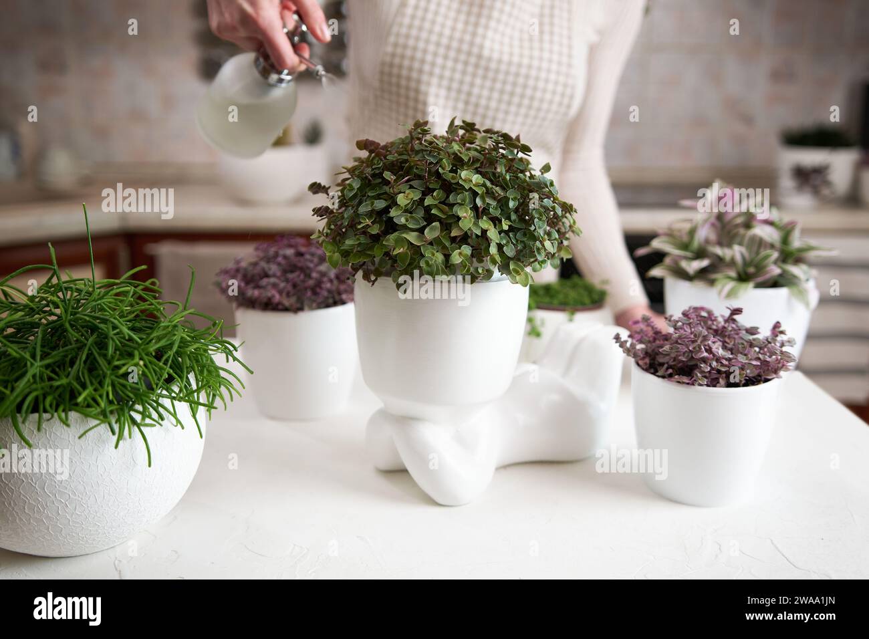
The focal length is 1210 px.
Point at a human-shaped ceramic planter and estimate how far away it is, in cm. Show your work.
Position in the image: (478, 385)
Edges: (363, 369), (613, 406)
Span in pixels = √((613 - 363)² + (406 - 369)²) = 253 px
Physical span ≈ 20.8 cm
Depth = focal length · physical span / span in pixels = 1210 · 20.8 / 253 = 99.5 cm
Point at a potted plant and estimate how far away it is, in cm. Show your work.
Position in the image: (442, 262)
Edges: (426, 418), (454, 121)
Span in pixels = √((454 - 426)² + (418 - 121)²) = 298 px
Physical span ≈ 23.3 cm
Depth = focal length · physical span / span in pixels = 1210 · 23.3 / 298 = 94.6 cm
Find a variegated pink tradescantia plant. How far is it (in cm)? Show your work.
Position in the image: (735, 247)
Edges: (638, 248), (829, 252)
Span in pixels = √((829 - 638)² + (252 - 248)²) = 191 px
Physical span ≈ 19.4 cm
Depth = focal length · physical span / span in pixels = 1210 · 19.4 / 191 = 122.9 cm
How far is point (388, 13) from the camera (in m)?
1.48
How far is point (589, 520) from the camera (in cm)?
96.9
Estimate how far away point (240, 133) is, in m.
1.19
